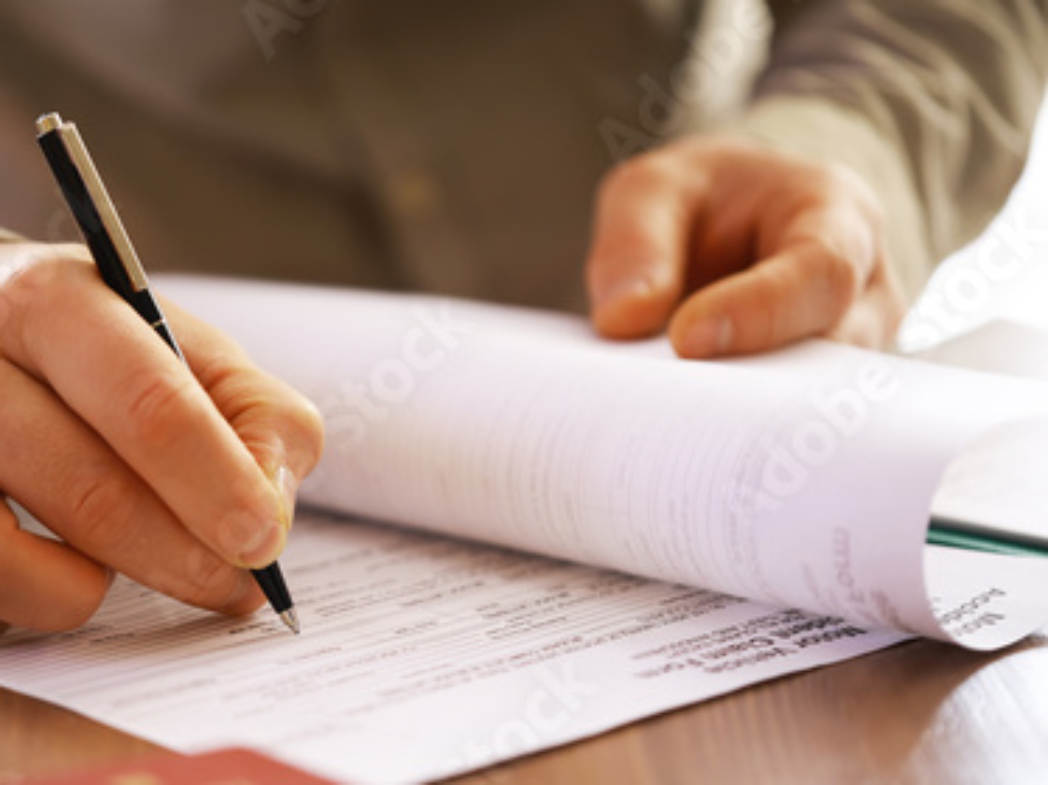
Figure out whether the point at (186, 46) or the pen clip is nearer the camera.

pen clip

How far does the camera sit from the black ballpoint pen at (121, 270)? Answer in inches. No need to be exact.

21

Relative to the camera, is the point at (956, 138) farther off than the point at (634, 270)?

Yes

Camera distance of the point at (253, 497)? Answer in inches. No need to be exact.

20

